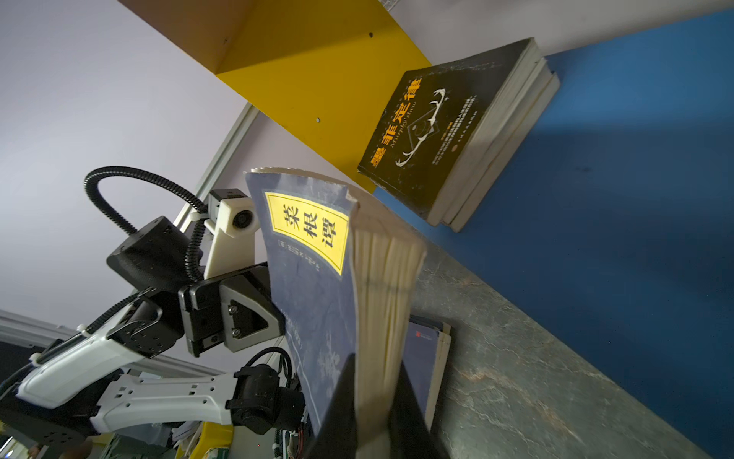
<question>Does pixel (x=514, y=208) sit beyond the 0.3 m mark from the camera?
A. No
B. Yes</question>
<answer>A</answer>
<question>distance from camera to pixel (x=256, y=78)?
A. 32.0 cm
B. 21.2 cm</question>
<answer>A</answer>
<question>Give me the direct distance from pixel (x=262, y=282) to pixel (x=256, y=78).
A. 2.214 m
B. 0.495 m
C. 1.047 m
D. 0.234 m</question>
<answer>D</answer>
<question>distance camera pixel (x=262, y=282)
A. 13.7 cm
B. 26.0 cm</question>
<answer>B</answer>
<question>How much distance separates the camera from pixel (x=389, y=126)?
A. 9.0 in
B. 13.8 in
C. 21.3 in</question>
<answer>B</answer>
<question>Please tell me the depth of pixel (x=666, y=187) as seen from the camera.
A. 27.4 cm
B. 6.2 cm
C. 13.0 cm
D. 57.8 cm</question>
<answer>C</answer>
